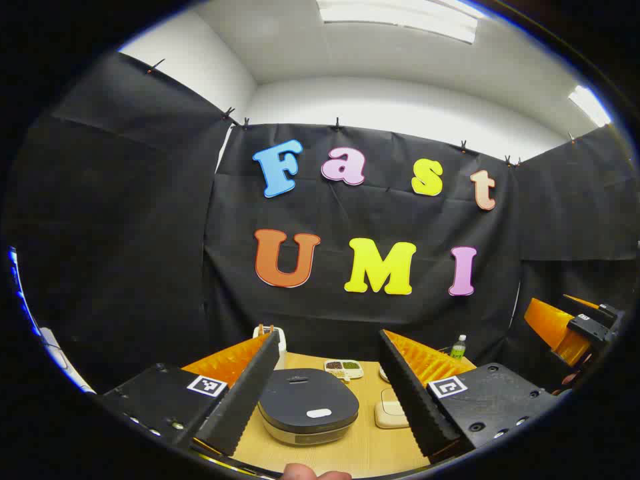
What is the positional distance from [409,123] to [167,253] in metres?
1.773

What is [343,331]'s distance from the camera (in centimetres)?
92.1

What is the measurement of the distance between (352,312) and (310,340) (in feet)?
0.846

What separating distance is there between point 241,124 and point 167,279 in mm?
1065

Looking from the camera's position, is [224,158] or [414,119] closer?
[224,158]

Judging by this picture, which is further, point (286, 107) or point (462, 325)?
point (286, 107)

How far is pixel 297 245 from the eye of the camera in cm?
99.9

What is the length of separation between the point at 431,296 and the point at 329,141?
103.7 centimetres

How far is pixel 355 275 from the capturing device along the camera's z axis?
95.8 centimetres

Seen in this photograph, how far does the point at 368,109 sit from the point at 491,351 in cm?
197.8

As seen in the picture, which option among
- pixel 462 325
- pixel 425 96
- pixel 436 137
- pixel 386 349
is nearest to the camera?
pixel 386 349

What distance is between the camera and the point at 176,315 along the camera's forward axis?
0.766 metres

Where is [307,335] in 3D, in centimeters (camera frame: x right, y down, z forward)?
(-6.6, 51.8, 92.4)

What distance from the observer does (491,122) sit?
1.223 meters

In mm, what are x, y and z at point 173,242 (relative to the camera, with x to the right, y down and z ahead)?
(-649, 9, 777)

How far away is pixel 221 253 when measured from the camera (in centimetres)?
98.7

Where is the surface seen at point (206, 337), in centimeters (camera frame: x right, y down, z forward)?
(-63.2, 59.1, 93.1)

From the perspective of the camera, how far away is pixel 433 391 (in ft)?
0.184

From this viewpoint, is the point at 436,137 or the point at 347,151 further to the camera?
the point at 436,137

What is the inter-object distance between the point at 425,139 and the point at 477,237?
685mm

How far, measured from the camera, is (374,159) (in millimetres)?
991

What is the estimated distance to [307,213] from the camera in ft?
3.299

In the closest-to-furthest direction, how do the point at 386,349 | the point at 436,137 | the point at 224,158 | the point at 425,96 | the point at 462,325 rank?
1. the point at 386,349
2. the point at 462,325
3. the point at 224,158
4. the point at 436,137
5. the point at 425,96
